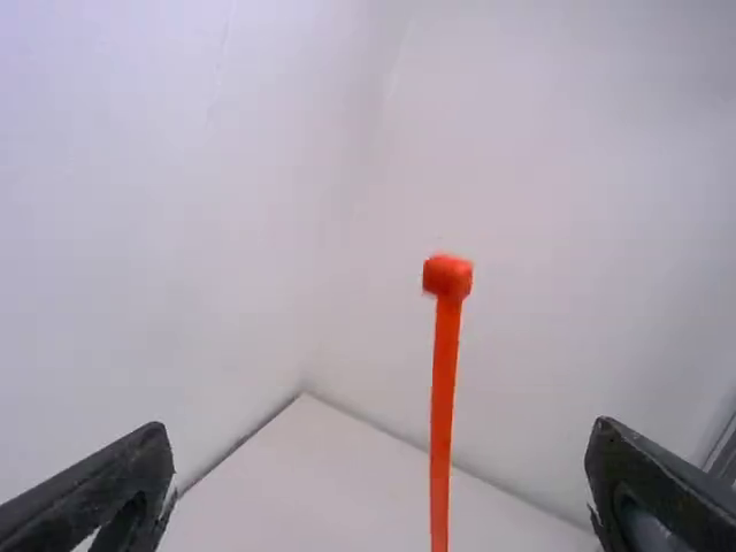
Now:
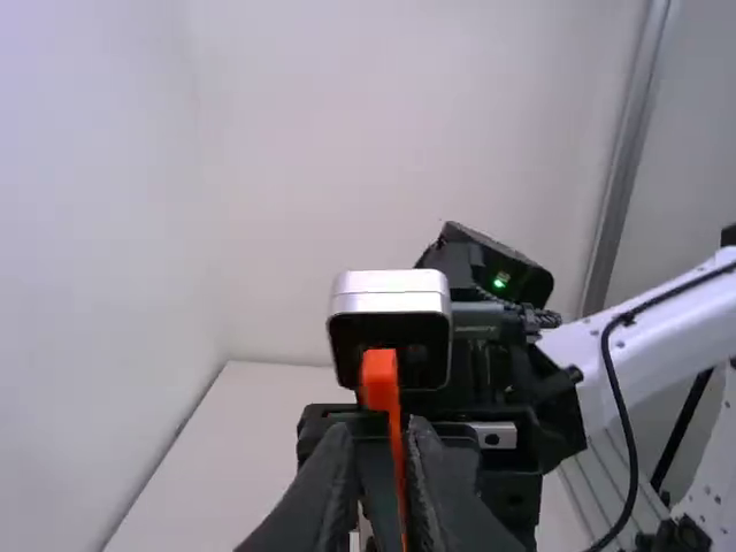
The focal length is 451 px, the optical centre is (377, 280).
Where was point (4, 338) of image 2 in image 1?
[150, 308]
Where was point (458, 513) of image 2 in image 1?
on the gripper
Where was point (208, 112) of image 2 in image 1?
[376, 165]
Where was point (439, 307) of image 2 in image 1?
moved
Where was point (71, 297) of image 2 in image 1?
[211, 290]
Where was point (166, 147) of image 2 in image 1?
[330, 185]
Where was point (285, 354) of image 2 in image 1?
[359, 408]
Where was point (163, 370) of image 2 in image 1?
[251, 381]
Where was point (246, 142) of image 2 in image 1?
[399, 200]
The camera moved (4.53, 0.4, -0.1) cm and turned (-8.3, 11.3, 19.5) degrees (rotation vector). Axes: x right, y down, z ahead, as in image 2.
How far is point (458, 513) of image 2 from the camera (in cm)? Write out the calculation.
Same point in image 1: it moves with the camera, so can't triangulate
Depth ≈ 6.3 cm
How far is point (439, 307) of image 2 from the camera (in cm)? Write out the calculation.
Same point in image 1: it moved, so can't triangulate
Depth ≈ 15.2 cm
